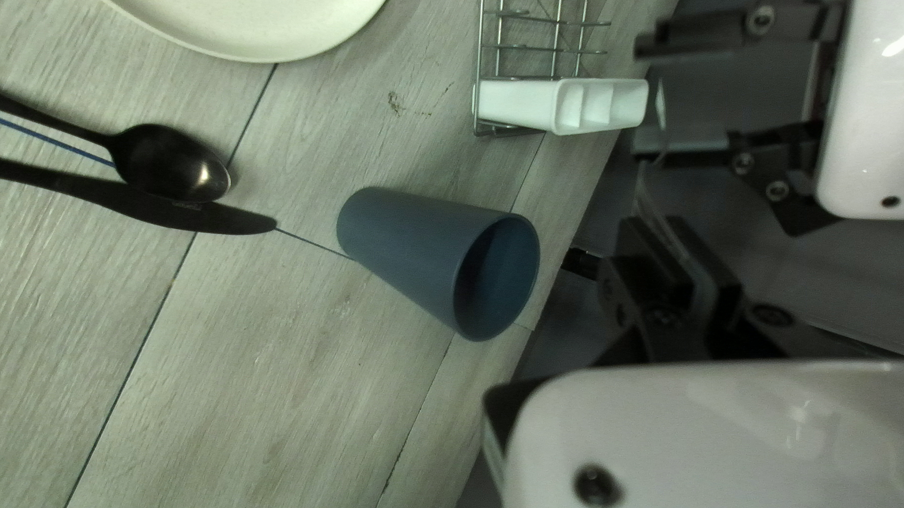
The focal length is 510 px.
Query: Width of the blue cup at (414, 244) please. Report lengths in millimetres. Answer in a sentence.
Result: The blue cup at (414, 244) is approximately 73 mm in width.
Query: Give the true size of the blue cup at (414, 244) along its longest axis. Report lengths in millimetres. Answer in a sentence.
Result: Taking its longest dimension, the blue cup at (414, 244) measures about 156 mm.
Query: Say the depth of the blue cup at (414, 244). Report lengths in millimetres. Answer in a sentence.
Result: The distance between the lens and the blue cup at (414, 244) is 322 mm.
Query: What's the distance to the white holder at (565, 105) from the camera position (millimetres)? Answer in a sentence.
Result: From where the picture was taken, the white holder at (565, 105) is about 410 mm away.
